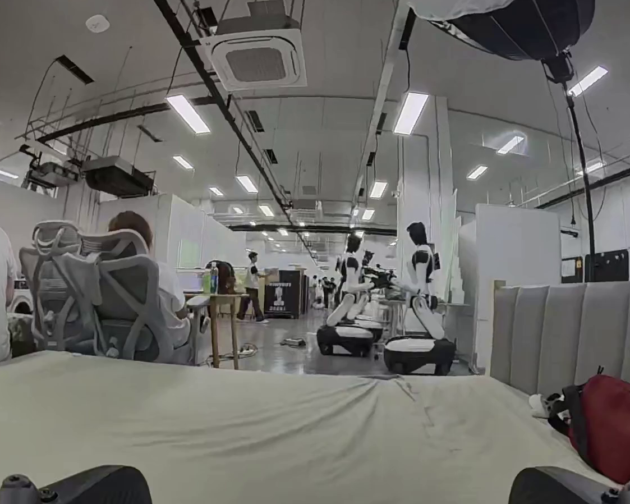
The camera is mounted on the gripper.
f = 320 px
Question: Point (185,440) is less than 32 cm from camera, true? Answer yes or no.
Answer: no

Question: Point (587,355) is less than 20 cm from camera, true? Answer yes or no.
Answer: no

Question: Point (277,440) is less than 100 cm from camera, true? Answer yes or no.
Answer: yes

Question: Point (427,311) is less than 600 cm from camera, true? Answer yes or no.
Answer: yes

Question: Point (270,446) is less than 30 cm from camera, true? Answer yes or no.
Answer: no

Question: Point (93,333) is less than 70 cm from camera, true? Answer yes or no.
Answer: no

